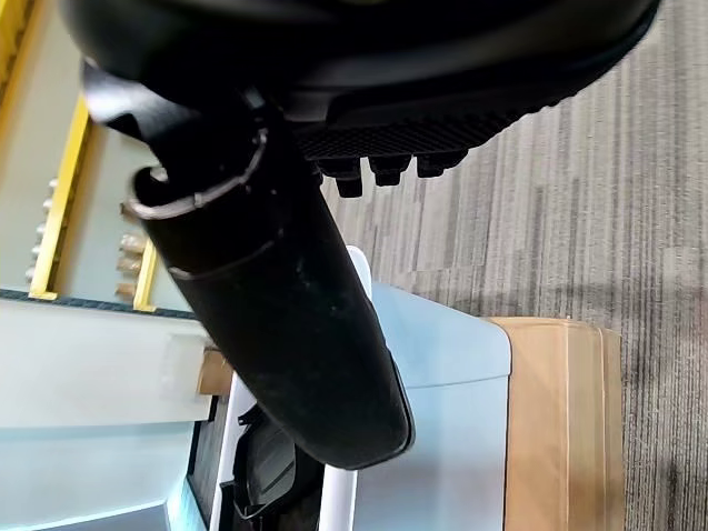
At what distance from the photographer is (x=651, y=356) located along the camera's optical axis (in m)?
0.538

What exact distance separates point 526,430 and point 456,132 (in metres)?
0.524

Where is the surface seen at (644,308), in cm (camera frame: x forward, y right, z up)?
(56.0, 48.8, -7.2)

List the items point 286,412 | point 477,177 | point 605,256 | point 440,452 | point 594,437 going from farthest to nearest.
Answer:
1. point 477,177
2. point 605,256
3. point 594,437
4. point 440,452
5. point 286,412

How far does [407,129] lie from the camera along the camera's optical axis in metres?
0.060

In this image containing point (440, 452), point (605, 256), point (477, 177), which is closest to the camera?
point (440, 452)

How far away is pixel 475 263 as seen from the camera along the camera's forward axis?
868 millimetres

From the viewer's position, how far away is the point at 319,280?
0.187ft

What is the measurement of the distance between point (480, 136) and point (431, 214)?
1.015 m

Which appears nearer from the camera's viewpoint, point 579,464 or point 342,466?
point 342,466

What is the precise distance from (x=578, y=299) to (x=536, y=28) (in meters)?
0.740

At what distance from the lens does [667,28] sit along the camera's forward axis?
61.6 centimetres

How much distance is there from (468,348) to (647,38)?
714 millimetres

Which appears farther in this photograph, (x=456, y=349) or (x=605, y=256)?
(x=605, y=256)

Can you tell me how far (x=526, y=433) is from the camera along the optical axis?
18.13 inches

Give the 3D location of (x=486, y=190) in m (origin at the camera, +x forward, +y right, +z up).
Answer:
(0.887, 0.347, 0.197)

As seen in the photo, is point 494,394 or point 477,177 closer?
point 494,394

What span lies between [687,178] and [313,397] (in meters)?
0.758

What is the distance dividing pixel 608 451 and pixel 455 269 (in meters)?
0.527

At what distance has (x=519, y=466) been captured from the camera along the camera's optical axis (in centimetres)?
45.3

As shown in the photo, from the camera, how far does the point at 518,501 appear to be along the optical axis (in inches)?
17.39

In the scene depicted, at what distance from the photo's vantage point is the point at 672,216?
55.8 centimetres

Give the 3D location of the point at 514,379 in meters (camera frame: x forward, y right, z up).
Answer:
(0.490, 0.236, -0.168)
